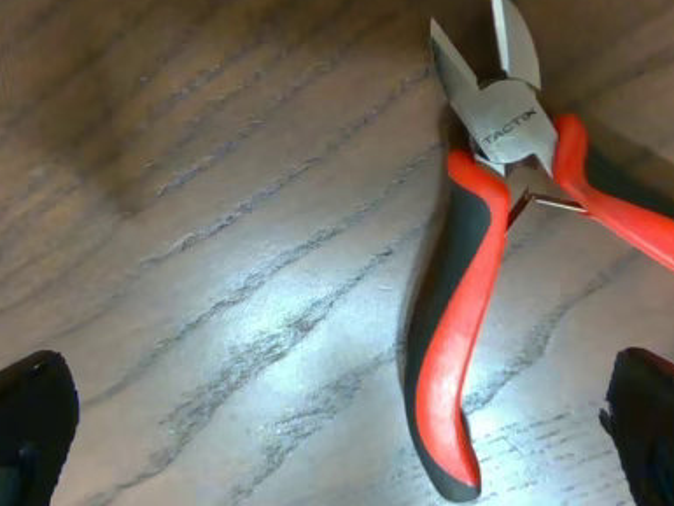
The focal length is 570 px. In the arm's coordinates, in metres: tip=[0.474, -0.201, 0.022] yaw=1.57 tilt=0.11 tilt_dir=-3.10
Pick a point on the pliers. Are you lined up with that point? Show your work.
Pliers: pixel (513, 130)
Spot straight below the gripper: (331, 303)
Offset right in the image ~ 0.032 m
Offset up in the image ~ 0.041 m
Image right, in the arm's axes = (cos(yaw), sin(yaw)) = (cos(1.57), sin(1.57)) = (0.001, 1.000)
Image up, in the arm's axes = (-sin(yaw), cos(yaw)) = (-1.000, 0.001)
Move = offset right * image right + offset up * image up = 0.032 * (0.001, 1.000) + 0.041 * (-1.000, 0.001) = (-0.041, 0.032) m
New position = tip + move = (0.474, -0.201) + (-0.041, 0.032) = (0.433, -0.169) m
Length of the move = sqrt((-0.041)**2 + 0.032**2) = 0.052 m
Lined up (within 0.02 m)? 0.052 >= 0.02, so no
